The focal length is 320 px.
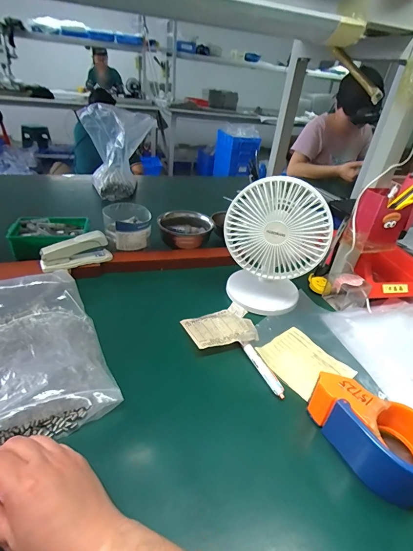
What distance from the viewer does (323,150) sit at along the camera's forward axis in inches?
54.91

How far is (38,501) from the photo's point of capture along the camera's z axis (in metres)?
0.23

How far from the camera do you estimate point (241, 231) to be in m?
0.54

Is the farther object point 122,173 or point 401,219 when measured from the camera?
point 122,173

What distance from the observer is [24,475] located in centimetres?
23.7

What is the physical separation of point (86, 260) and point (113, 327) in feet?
0.57

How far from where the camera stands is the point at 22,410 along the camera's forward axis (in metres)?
0.34

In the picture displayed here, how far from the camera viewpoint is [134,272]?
648 mm

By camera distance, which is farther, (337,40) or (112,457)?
(337,40)

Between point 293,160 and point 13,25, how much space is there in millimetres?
2088

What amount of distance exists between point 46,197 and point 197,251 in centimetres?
89.7

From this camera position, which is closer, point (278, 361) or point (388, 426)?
point (388, 426)

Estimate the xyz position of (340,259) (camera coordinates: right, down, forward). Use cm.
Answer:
(26.4, -3.1, 62.2)

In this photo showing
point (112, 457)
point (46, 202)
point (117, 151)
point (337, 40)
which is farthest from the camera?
point (46, 202)

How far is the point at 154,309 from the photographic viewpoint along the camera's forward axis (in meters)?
0.56

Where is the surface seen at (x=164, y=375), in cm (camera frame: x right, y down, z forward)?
(-5.7, 13.6, 43.1)

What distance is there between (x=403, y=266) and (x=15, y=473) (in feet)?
2.27

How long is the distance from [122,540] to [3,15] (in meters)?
2.70

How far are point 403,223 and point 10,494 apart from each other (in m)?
0.61

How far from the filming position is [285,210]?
20.00 inches

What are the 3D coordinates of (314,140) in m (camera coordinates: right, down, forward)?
(0.470, -0.584, 1.377)

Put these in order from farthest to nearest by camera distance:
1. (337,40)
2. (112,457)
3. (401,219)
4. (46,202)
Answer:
(46,202) > (401,219) > (337,40) > (112,457)

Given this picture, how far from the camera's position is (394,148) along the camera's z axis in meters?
0.50
